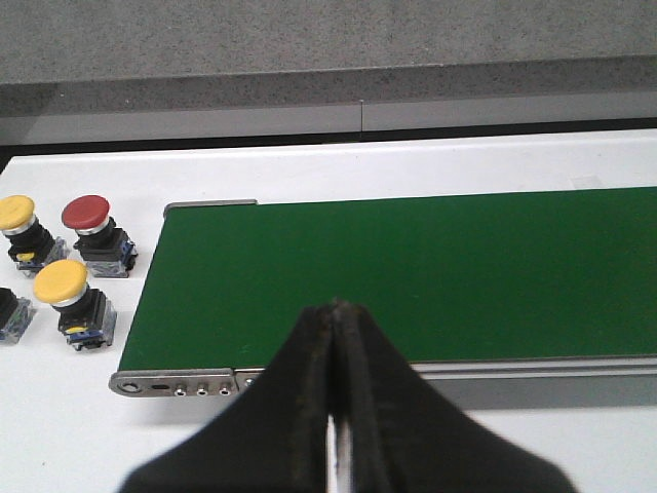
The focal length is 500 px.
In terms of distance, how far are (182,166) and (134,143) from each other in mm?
73

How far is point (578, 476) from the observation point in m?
0.33

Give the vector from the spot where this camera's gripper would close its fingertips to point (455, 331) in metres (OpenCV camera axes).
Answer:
(0.083, 0.036, 0.217)

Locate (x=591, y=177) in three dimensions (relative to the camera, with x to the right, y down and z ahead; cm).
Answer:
(27.0, -5.0, 52.6)

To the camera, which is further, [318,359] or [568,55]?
[568,55]

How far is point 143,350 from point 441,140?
39.5 cm

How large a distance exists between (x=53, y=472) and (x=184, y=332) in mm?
133

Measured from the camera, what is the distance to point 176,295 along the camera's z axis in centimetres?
36.6

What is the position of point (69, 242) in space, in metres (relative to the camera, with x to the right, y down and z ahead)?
(-0.254, 0.017, 0.498)

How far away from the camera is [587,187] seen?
1.692ft

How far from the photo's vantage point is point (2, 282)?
467mm

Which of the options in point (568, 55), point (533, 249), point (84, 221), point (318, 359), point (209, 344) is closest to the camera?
point (318, 359)

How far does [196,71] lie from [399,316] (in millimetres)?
340

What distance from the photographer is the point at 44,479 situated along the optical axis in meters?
0.35

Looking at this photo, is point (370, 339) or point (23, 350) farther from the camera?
point (23, 350)

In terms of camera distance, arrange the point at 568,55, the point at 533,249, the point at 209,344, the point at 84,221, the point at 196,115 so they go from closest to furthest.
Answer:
the point at 209,344 → the point at 533,249 → the point at 84,221 → the point at 568,55 → the point at 196,115

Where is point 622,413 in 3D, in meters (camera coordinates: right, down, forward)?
(0.206, 0.132, 0.359)

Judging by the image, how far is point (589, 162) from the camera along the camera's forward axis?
1.774 feet

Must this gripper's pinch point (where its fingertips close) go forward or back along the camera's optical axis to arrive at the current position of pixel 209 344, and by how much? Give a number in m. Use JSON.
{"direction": "forward", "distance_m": 0.219}

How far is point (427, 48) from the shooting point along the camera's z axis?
20.95 inches

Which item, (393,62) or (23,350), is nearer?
(23,350)

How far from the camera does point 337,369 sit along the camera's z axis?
3.97 inches

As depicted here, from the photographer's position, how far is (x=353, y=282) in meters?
0.37

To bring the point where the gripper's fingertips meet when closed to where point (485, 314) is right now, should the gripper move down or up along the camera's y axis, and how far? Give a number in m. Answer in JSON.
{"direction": "down", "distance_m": 0.027}

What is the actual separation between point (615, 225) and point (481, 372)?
0.17m

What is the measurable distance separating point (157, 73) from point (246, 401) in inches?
20.24

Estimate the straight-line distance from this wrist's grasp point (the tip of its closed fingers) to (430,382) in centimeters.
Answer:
24.3
